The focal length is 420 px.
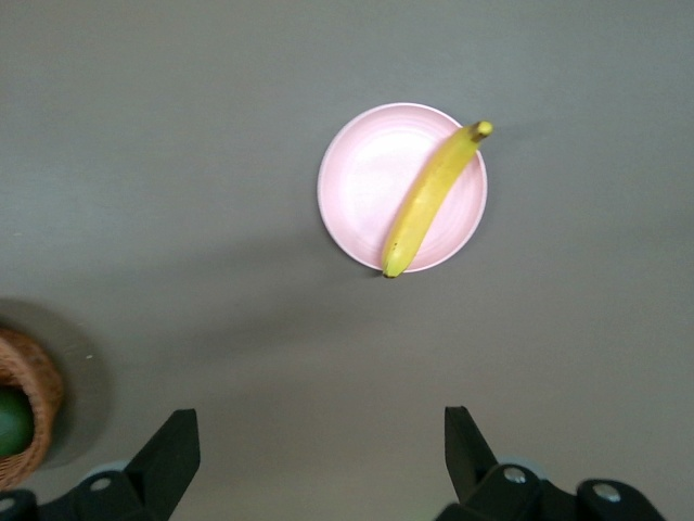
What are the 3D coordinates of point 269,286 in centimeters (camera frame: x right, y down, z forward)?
(-10.4, 3.1, 54.2)

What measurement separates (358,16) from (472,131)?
185 mm

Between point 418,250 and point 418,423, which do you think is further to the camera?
point 418,423

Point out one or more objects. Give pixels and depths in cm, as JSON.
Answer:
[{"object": "pink plate", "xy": [362, 185], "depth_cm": 51.3}]

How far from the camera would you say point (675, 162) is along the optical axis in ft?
1.67

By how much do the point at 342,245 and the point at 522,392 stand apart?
321 mm

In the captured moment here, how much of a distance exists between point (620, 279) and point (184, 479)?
1.878 ft

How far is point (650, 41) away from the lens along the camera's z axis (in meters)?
0.48

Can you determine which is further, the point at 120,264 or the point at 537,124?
the point at 120,264

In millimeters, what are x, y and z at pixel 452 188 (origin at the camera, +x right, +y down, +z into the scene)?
(126, -90, 512)

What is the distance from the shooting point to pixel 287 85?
0.49 metres

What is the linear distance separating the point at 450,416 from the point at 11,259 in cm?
61.6

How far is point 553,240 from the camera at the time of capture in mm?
529

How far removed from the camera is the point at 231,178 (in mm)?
514

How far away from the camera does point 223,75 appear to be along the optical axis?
0.49m

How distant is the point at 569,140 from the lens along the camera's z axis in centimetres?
50.4

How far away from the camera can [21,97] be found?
0.50m
